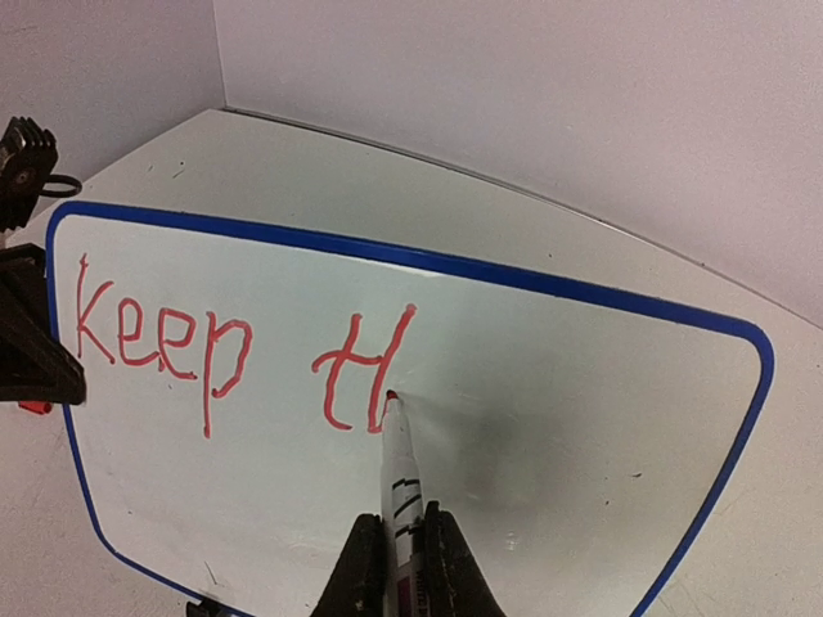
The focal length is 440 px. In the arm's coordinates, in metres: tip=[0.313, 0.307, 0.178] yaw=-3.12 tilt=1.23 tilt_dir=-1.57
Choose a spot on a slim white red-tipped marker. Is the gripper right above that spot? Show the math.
Slim white red-tipped marker: at (397, 456)
Spot straight below the gripper: (412, 531)
Gap right in the image ≈ -0.004 m
Gap up in the image ≈ 0.022 m
Image right, in the arm's axes = (cos(yaw), sin(yaw)) = (cos(-3.12), sin(-3.12)) = (-1.000, -0.022)
Image up, in the arm's axes = (-sin(yaw), cos(yaw)) = (0.022, -1.000)
Move = gap right × image right + gap up × image up = -0.004 × (-1.000, -0.022) + 0.022 × (0.022, -1.000) = (0.004, -0.022) m
New position = tip + move = (0.313, 0.307) + (0.004, -0.022) = (0.317, 0.285) m
Distance to move = √(0.004² + (-0.022)²) = 0.022 m
Lined up (within 0.02 m)? 0.022 ≥ 0.02, so no
